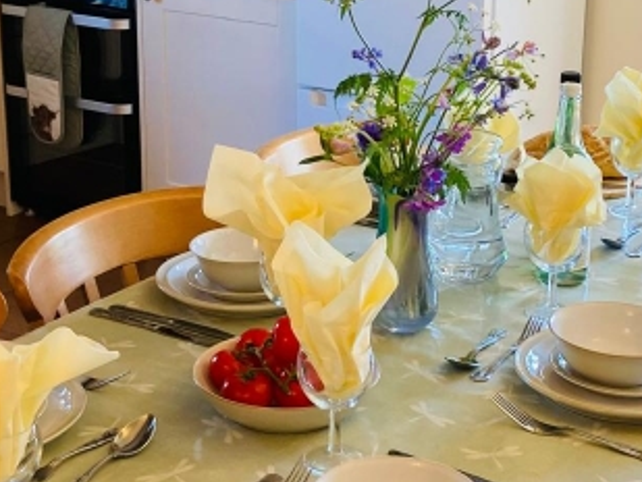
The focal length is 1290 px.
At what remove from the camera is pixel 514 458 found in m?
1.41

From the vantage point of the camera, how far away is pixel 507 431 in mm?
1473

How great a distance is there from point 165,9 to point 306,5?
0.56m

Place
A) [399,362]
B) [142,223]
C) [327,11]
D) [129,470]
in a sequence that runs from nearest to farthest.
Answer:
[129,470]
[399,362]
[142,223]
[327,11]

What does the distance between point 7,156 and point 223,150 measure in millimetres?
3205

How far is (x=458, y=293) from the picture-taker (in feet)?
6.09

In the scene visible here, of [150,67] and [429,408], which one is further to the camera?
[150,67]

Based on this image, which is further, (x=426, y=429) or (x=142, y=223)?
(x=142, y=223)

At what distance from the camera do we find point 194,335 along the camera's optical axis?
5.62 ft

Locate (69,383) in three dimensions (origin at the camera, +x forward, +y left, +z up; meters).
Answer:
(1.53, 0.29, -0.17)

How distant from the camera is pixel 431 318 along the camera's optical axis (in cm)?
174

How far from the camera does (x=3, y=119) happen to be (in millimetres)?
4480

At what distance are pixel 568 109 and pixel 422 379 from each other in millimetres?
507

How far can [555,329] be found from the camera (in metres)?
1.62

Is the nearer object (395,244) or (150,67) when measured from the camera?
(395,244)

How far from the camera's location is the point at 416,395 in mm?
1556

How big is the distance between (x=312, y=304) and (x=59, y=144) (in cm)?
322

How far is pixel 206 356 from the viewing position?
5.12ft

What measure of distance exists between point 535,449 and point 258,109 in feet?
8.47

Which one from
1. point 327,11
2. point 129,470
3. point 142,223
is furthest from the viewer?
point 327,11

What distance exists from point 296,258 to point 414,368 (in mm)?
404

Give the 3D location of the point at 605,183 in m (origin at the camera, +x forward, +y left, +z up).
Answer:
(2.30, -0.51, 0.10)

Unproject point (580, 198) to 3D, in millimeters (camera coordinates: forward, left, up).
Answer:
(1642, -334, 55)
